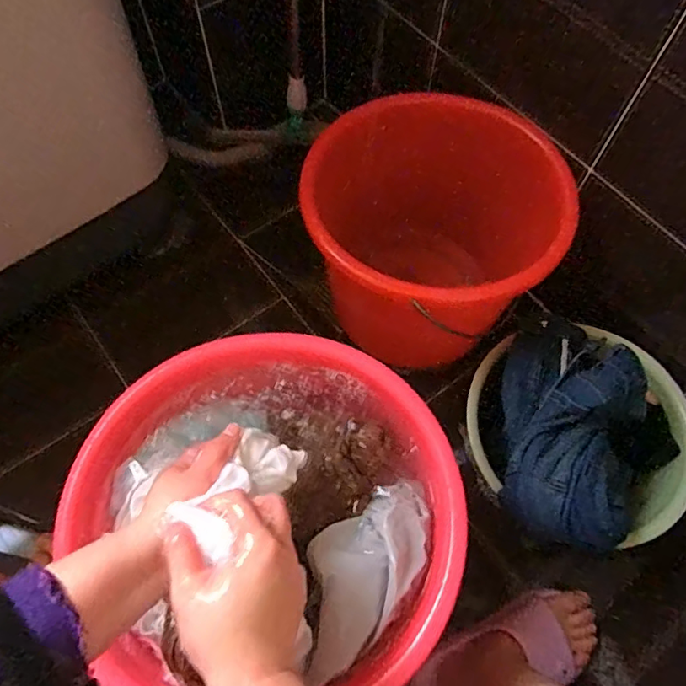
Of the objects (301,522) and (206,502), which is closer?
(206,502)

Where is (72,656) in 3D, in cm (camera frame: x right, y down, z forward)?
(-15.8, 18.3, 31.3)

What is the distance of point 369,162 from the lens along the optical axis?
771 millimetres

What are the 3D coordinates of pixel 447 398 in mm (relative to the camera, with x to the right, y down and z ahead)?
(175, 92, 892)

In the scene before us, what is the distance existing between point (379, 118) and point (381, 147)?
0.040 meters

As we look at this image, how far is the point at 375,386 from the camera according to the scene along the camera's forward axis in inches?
22.51

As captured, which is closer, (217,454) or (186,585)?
(186,585)

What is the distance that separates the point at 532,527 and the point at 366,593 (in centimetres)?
24.9

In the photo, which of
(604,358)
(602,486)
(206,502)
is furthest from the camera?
(604,358)

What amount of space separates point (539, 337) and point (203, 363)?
46.0 cm

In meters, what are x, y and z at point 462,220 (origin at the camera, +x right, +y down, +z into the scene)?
(0.173, -0.178, 0.777)

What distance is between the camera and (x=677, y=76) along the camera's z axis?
0.727 meters

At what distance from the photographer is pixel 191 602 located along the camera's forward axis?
1.064 feet

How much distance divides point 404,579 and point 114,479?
299mm

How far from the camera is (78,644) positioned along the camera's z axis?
316mm

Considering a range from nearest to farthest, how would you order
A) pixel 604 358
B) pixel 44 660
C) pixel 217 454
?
1. pixel 44 660
2. pixel 217 454
3. pixel 604 358

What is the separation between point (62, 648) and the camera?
310 mm

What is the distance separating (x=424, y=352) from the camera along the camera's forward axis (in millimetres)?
844

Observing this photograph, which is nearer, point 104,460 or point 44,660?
point 44,660

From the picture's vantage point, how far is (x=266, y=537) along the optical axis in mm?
347

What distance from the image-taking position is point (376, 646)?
1.515 feet

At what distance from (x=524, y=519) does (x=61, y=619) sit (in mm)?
494

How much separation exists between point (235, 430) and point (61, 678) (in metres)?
0.199
